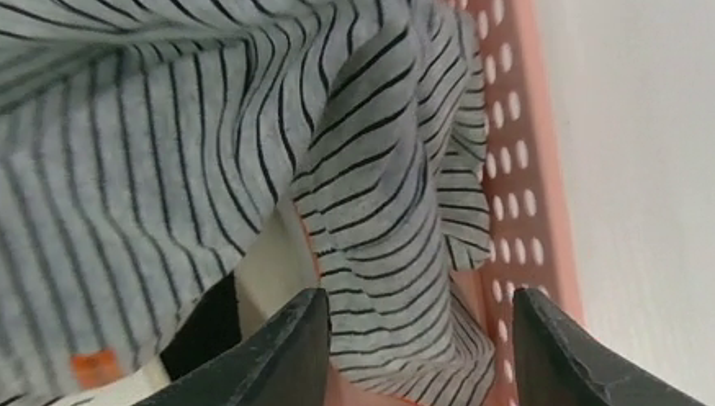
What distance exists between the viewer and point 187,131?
161mm

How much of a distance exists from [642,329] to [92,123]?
222 mm

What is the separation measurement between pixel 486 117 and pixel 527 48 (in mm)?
42

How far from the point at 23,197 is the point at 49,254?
0.013 meters

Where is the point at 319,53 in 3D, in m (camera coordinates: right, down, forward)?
(-0.007, -0.031, 0.147)

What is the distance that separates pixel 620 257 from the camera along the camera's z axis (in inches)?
11.04

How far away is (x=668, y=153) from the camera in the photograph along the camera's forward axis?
0.283m

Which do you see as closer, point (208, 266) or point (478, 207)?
point (208, 266)

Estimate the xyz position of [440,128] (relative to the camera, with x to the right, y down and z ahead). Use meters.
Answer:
(0.023, -0.020, 0.190)

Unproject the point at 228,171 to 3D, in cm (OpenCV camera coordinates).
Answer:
(-2.8, -0.7, 16.1)

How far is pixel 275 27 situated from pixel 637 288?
0.653 ft

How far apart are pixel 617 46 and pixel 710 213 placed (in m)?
0.080

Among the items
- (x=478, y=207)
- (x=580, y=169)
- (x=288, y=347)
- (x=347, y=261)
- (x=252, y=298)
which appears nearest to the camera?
(x=288, y=347)

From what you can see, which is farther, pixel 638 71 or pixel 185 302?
pixel 638 71

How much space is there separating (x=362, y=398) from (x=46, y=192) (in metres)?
0.152

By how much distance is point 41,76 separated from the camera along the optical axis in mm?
168

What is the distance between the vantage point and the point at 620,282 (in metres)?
0.280

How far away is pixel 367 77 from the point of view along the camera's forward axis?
15.0cm

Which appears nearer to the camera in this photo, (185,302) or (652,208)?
(185,302)

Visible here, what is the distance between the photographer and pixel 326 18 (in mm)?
146

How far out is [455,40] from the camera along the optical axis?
199 mm

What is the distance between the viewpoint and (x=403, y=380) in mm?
236

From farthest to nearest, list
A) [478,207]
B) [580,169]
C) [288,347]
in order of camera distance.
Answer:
[580,169] → [478,207] → [288,347]
